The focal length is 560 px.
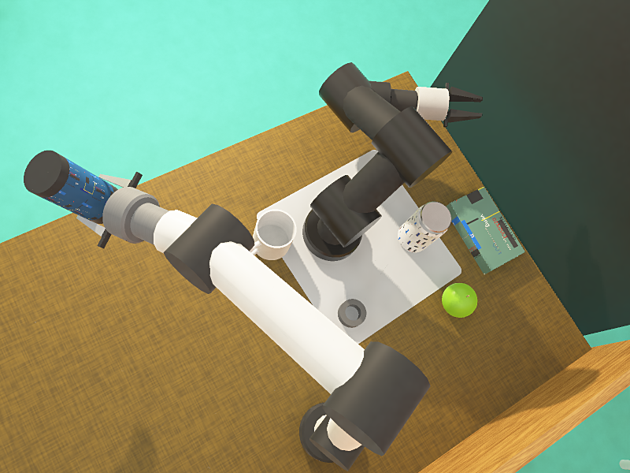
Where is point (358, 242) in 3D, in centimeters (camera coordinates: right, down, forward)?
(8.8, 1.2, 114.2)

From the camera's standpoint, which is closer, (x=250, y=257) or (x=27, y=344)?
(x=250, y=257)

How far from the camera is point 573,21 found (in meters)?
1.089

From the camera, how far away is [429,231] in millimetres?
1077

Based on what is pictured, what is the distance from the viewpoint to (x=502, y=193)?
150.1cm

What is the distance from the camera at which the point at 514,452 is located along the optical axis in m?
0.877

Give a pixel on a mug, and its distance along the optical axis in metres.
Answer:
[273, 234], 1.144 metres

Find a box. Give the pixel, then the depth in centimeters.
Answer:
(484, 230), 120.7 centimeters

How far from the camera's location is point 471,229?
120.2 centimetres

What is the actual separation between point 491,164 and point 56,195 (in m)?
1.101

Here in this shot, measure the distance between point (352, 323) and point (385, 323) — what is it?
7.6 cm

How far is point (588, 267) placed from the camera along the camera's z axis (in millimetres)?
1343

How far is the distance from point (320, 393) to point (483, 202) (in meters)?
0.537

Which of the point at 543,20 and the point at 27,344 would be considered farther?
the point at 543,20

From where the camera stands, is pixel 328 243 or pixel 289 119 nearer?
pixel 328 243

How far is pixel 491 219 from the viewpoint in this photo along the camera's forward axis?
3.999 feet

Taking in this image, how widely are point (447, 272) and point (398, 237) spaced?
0.423 feet

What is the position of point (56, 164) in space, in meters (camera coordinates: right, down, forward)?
(-0.341, -0.095, 0.743)

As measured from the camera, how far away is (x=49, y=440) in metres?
0.958

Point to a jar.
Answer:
[424, 226]
